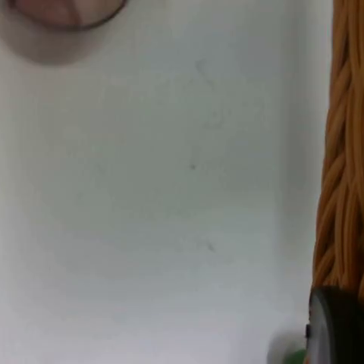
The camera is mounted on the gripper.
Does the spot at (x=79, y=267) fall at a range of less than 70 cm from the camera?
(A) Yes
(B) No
(A) Yes
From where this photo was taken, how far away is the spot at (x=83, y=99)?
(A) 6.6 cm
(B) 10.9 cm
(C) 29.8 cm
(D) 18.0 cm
(C) 29.8 cm
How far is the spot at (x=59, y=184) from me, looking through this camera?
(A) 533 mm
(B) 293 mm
(B) 293 mm
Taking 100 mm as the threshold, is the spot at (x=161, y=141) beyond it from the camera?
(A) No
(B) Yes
(B) Yes
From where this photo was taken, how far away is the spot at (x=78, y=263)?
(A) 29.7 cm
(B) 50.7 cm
(A) 29.7 cm
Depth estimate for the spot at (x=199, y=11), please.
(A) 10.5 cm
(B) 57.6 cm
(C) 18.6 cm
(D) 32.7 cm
(D) 32.7 cm
